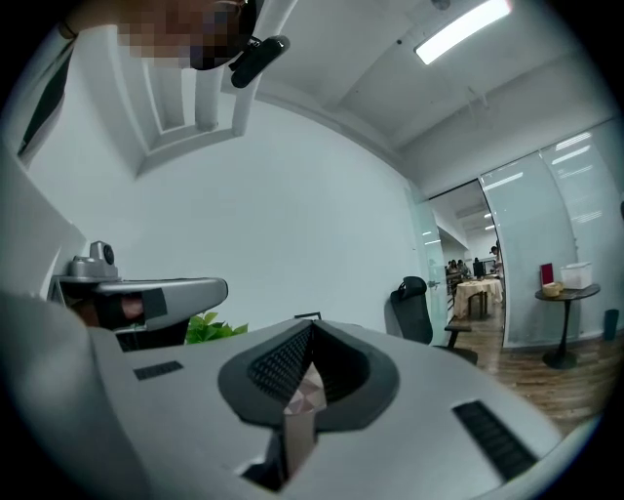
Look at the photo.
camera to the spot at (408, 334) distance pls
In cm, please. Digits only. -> 88.0
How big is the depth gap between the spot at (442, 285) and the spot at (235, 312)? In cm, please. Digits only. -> 95.8
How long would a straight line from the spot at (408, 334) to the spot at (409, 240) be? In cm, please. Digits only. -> 91.5
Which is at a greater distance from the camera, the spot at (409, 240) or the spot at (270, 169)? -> spot at (409, 240)
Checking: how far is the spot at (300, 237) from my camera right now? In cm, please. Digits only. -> 78.2
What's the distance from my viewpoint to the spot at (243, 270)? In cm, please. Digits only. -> 61.7
